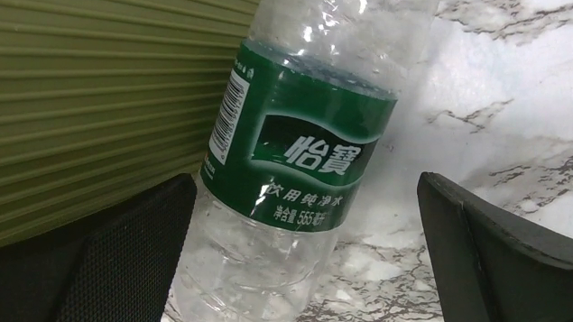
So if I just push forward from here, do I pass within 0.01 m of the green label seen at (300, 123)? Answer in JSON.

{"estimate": false}

